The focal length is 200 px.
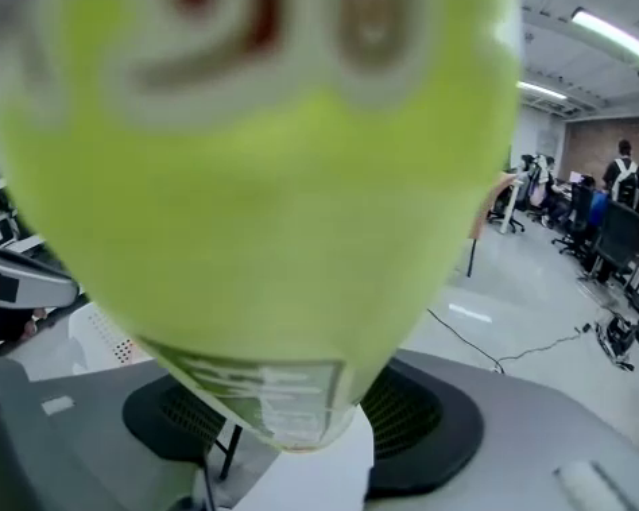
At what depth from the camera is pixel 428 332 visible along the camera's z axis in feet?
3.513

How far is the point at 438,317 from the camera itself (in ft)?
3.811

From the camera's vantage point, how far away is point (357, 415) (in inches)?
14.18

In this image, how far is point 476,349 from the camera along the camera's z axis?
946mm

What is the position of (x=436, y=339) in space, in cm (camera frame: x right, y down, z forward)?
(65.0, 46.2, 102.9)

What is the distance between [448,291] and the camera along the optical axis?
1369 millimetres

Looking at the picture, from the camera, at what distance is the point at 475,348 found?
0.954m

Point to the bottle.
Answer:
(259, 150)

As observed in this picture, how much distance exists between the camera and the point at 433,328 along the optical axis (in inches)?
43.11

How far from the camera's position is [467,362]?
88.8cm
